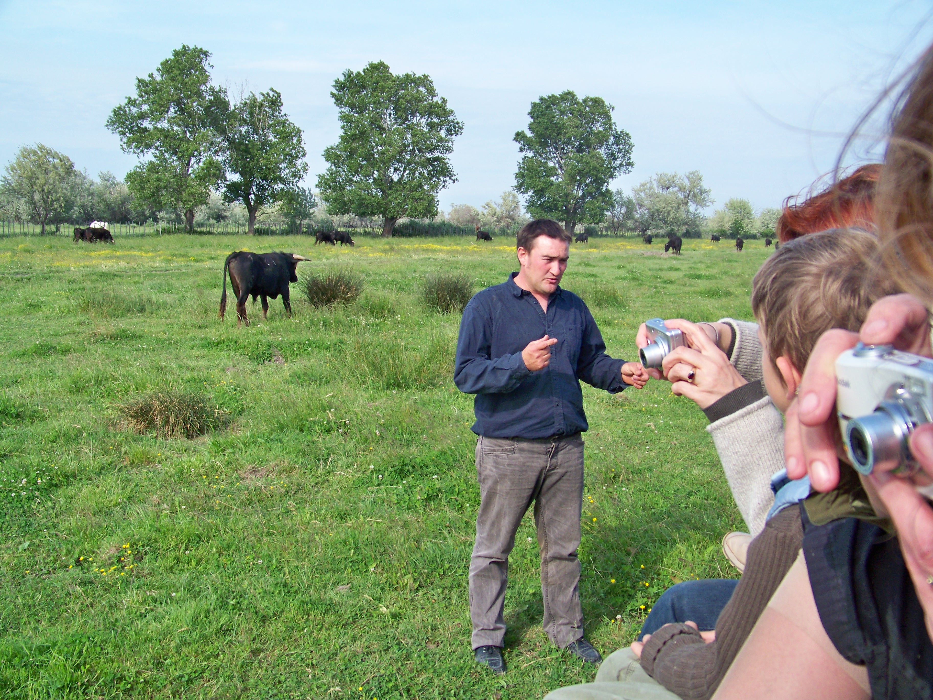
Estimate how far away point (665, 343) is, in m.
1.451
